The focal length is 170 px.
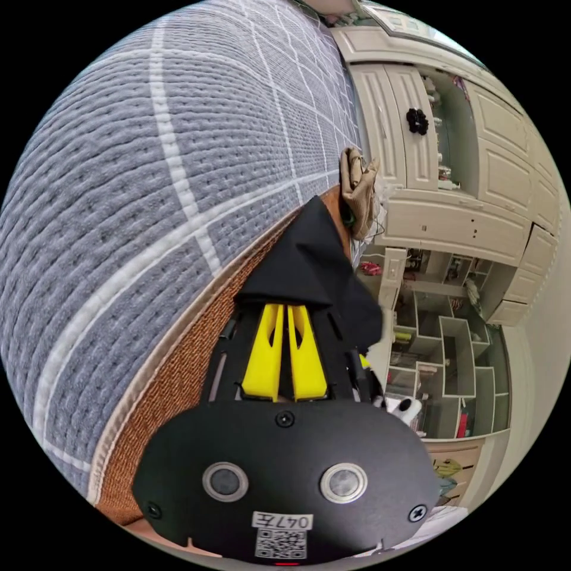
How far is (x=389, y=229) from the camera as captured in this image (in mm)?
1876

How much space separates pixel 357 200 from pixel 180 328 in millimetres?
830

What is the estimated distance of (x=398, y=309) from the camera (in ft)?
11.021

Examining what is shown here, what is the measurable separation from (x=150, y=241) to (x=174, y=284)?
0.159 feet

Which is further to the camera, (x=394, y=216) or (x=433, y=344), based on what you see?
(x=433, y=344)

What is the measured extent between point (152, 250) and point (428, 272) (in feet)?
14.385

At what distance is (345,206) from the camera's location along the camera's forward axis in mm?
798

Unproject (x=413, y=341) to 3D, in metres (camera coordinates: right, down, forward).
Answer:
(2.379, 0.954, 2.616)

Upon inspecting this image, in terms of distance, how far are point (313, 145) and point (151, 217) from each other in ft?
1.858

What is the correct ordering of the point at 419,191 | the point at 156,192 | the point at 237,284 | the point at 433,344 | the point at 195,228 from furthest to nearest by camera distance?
the point at 433,344 > the point at 419,191 > the point at 237,284 > the point at 195,228 > the point at 156,192

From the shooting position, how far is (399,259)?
2002mm

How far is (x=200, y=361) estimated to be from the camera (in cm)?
18.6

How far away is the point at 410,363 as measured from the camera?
2.599 metres

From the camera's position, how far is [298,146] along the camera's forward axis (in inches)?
13.81

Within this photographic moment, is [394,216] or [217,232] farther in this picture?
[394,216]

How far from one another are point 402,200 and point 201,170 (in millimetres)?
2210

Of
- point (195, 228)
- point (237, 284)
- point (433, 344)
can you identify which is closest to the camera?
point (195, 228)

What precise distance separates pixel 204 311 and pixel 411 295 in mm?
4185

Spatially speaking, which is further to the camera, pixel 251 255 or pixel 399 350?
pixel 399 350

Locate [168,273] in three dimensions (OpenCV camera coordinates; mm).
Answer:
(-117, -17, 139)

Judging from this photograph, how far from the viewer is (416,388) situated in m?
1.911

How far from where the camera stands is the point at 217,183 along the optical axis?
0.171 metres

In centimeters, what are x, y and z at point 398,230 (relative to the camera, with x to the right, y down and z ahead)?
(141.4, -78.5, 182.2)
